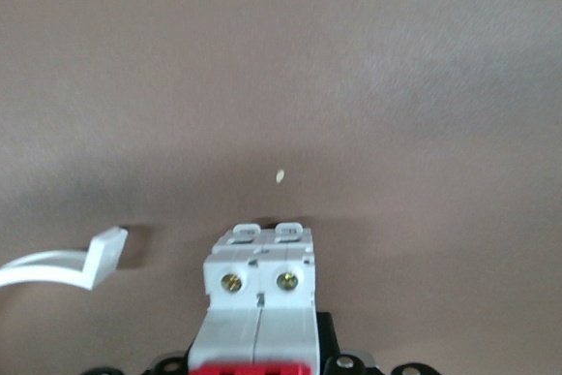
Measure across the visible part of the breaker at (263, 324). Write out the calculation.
Real size ≈ 3.6 cm
Edges: (202, 324), (317, 324)
Size in the image = 317 − 202 = 115 px
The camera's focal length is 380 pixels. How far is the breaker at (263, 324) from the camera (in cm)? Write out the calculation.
Depth = focal length × real size ÷ size in the image = 380 × 3.6 ÷ 115 = 11.9 cm
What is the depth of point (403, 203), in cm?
16.1
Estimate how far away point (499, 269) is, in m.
0.166
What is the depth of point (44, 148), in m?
0.160
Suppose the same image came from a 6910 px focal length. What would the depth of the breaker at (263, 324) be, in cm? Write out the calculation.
Depth = focal length × real size ÷ size in the image = 6910 × 3.6 ÷ 115 = 216.3 cm
